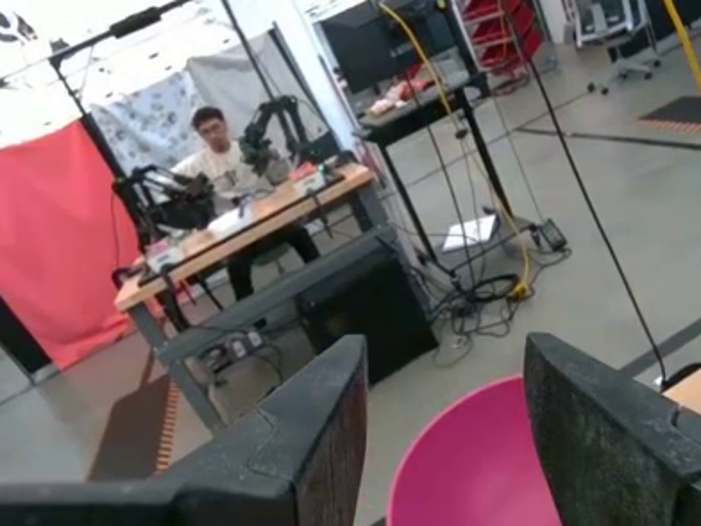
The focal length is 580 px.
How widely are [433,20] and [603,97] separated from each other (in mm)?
2869

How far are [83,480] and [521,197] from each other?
2.927 m

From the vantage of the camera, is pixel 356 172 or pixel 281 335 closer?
pixel 356 172

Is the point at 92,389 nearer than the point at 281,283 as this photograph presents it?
No

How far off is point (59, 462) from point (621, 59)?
5353mm

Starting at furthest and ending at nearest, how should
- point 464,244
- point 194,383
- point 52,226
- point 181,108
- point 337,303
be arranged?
1. point 52,226
2. point 181,108
3. point 464,244
4. point 194,383
5. point 337,303

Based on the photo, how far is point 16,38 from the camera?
4.073m

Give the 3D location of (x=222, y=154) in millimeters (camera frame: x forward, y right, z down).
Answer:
(3188, -681, -584)

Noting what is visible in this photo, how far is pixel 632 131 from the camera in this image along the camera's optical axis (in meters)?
3.909

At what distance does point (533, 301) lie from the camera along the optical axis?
8.499ft

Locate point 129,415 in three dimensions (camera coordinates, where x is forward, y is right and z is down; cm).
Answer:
(349.1, -127.4, 88.9)

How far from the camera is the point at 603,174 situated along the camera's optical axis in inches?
137.41

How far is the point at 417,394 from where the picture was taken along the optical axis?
2.367 metres

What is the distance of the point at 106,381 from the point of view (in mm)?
4185

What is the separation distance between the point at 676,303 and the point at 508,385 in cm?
213.0

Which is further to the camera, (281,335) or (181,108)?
(181,108)

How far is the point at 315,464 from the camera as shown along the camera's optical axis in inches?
2.48

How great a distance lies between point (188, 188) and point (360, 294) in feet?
3.639

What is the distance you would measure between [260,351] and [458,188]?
174.8 centimetres

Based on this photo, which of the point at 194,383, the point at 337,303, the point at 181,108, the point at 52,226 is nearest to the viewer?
the point at 337,303

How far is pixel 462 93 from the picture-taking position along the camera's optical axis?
2.697m

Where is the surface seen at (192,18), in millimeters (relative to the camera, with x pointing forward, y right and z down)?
(3519, -936, -1458)

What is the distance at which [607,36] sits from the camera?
492.5 centimetres
